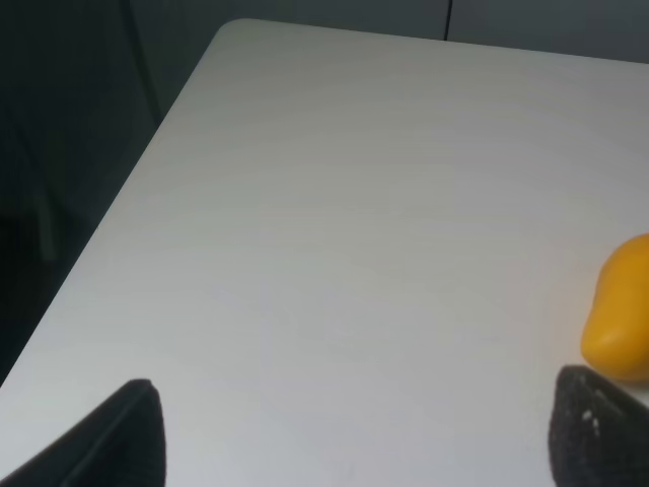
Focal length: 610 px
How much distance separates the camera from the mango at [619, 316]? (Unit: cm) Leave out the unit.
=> 33.8
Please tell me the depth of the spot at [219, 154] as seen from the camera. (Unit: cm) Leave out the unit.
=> 48.0
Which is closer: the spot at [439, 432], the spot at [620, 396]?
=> spot at [620, 396]
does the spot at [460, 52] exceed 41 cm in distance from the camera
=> yes
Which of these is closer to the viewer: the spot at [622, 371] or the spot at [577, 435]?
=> spot at [577, 435]
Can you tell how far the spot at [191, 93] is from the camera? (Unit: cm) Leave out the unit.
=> 53.3
